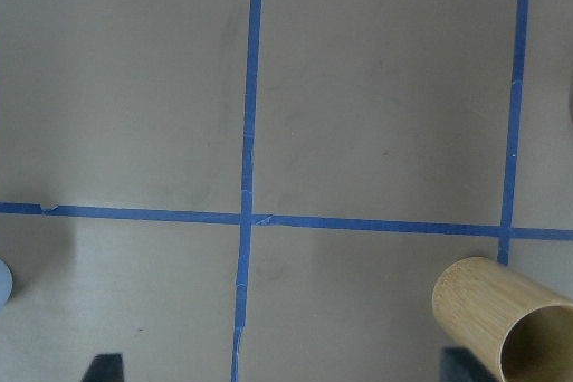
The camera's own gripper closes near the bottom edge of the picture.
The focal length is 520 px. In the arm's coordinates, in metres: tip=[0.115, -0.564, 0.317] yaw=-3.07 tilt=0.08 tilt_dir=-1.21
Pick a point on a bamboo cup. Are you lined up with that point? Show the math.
Bamboo cup: pixel (532, 335)
Spot straight below the gripper: (263, 232)
Gap right in the image ≈ 0.226 m
Gap up in the image ≈ -0.087 m
Image right, in the arm's axes = (cos(yaw), sin(yaw)) = (cos(-3.07), sin(-3.07)) = (-0.997, -0.072)
Image up, in the arm's axes = (-sin(yaw), cos(yaw)) = (0.072, -0.997)
Move = gap right × image right + gap up × image up = 0.226 × (-0.997, -0.072) + (-0.087) × (0.072, -0.997) = (-0.232, 0.070) m
Goal = tip + move = (0.115, -0.564) + (-0.232, 0.070) = (-0.117, -0.494) m
Distance to move = √((-0.232)² + 0.070²) = 0.242 m
Lined up (within 0.02 m)? 0.242 ≥ 0.02, so no
